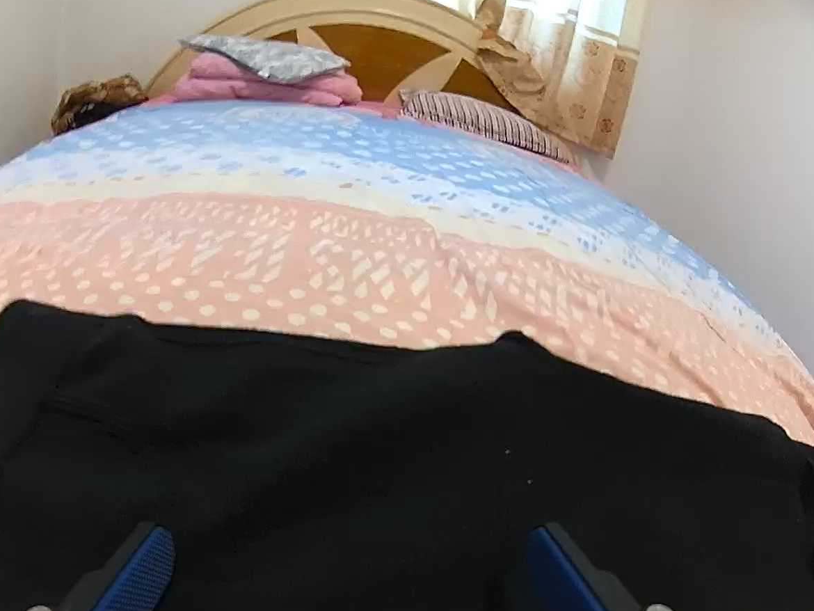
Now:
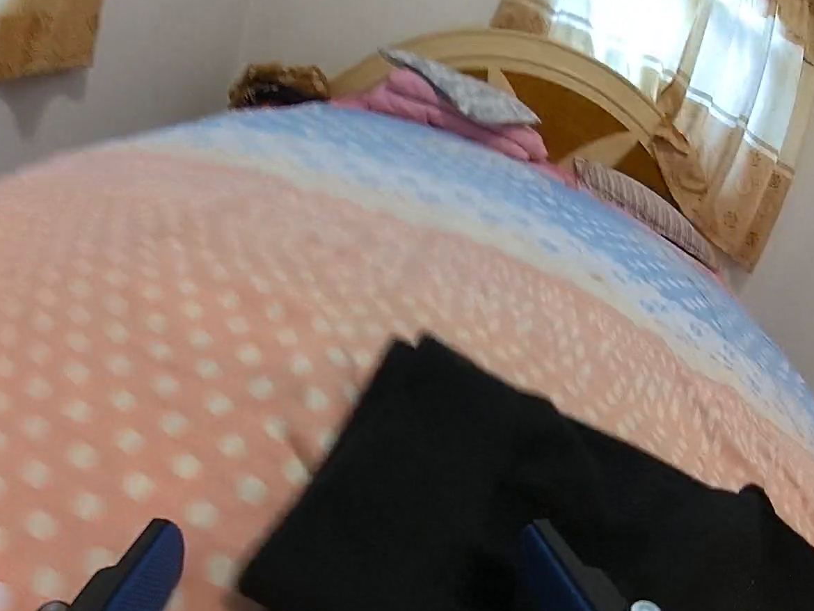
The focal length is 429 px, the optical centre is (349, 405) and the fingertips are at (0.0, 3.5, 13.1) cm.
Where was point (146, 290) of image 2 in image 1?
out of view
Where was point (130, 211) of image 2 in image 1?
out of view
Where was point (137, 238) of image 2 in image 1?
out of view
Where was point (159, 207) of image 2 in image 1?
out of view
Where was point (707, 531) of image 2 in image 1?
[366, 399]
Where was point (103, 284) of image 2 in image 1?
out of view
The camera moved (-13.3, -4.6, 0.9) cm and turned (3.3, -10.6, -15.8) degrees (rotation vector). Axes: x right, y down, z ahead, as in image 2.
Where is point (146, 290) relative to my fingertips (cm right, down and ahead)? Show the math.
Same point in image 1: out of view, so can't triangulate
Depth by eye: about 18.3 cm
Right of the camera: about -9.7 cm
Down from the camera: about -5.5 cm
From the fingertips = (right, down, depth) - fingertips = (-9.7, -5.5, 18.3) - (0.0, 3.5, 13.1) = (-9.7, -9.0, 5.2) cm
Is that point where the fingertips would close? no
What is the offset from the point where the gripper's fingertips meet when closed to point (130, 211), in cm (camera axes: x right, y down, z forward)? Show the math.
Same point in image 1: out of view, so can't triangulate
Depth by eye: about 24.2 cm
Right of the camera: about -14.9 cm
Down from the camera: about -13.2 cm
From the fingertips = (right, down, depth) - fingertips = (-14.9, -13.2, 24.2) - (0.0, 3.5, 13.1) = (-14.9, -16.7, 11.1) cm
Is that point where the fingertips would close? no
